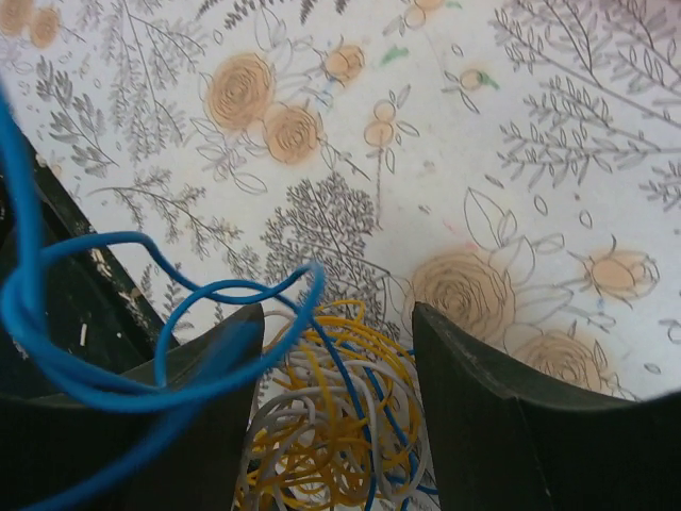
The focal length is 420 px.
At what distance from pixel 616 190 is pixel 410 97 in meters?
0.085

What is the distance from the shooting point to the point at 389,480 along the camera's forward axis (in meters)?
0.156

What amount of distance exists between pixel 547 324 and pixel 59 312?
0.873 ft

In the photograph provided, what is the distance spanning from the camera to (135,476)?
62 mm

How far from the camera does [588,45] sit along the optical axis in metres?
0.150

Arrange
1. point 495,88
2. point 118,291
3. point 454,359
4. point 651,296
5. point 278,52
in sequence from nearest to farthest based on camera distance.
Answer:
point 454,359 → point 651,296 → point 495,88 → point 278,52 → point 118,291

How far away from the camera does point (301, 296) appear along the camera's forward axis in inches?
7.28

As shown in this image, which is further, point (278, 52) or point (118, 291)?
point (118, 291)

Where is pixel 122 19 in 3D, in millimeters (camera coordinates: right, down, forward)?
(-130, -144, 247)

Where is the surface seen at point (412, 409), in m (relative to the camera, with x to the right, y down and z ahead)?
(0.027, 0.056, 0.157)

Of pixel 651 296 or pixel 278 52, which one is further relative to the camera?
pixel 278 52

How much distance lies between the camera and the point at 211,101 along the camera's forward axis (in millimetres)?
215

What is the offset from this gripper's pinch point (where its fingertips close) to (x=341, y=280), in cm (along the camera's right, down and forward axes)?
(0.1, -1.0, 3.0)

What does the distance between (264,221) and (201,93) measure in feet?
0.268

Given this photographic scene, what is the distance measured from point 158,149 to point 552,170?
194 millimetres

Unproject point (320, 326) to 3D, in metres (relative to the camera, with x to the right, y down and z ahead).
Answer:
(-0.008, 0.025, 0.161)

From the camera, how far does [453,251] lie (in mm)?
162

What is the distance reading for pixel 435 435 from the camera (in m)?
0.116

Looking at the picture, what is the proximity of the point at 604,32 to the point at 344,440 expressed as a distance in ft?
0.553

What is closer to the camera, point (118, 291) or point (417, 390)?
point (417, 390)

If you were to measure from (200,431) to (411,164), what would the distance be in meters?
0.128

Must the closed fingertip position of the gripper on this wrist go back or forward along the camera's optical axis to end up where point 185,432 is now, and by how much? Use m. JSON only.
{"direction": "back", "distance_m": 0.072}

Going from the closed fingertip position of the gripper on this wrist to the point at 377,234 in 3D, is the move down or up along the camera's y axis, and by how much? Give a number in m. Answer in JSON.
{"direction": "up", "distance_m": 0.030}

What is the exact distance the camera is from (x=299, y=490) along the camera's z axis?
0.544 ft

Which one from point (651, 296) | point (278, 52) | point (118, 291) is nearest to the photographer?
point (651, 296)

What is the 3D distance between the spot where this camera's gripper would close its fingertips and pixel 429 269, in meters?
0.042

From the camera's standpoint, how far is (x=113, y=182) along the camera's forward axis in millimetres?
237
